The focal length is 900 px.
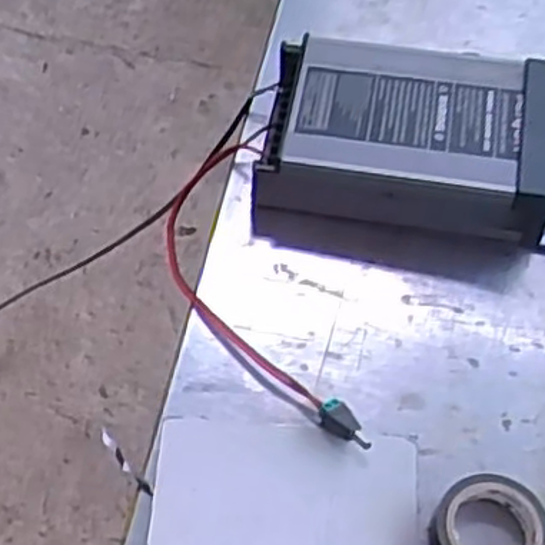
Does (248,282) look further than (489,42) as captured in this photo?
No

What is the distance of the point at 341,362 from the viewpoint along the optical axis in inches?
20.38

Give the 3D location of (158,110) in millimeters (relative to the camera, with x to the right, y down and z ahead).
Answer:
(-207, -290, 1627)

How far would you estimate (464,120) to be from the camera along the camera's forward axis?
1.828 feet

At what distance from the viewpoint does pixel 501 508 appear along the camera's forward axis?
1.560ft

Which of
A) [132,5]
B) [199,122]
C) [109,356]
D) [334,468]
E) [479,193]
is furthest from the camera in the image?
[132,5]

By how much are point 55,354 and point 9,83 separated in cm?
54.6

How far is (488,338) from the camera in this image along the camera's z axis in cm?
53.2

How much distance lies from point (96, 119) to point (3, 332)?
459 millimetres

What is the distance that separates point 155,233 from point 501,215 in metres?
0.968

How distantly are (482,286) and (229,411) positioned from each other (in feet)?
0.572

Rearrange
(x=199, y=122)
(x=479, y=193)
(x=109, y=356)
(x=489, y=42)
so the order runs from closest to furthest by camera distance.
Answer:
(x=479, y=193) < (x=489, y=42) < (x=109, y=356) < (x=199, y=122)

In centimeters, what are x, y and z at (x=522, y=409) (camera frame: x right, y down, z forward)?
(14.0, 7.7, 50.9)

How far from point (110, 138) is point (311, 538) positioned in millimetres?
1241

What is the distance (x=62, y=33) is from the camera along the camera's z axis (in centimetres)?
170.8

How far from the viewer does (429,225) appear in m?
0.557

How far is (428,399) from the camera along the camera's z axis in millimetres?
508

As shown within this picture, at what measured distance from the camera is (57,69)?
1.674 meters

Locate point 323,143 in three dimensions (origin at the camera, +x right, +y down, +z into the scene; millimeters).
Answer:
(30, -76, 540)

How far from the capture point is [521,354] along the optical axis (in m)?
0.528

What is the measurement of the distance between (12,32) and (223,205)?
4.144ft

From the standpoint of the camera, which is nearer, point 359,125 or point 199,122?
point 359,125

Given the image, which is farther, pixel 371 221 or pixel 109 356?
pixel 109 356
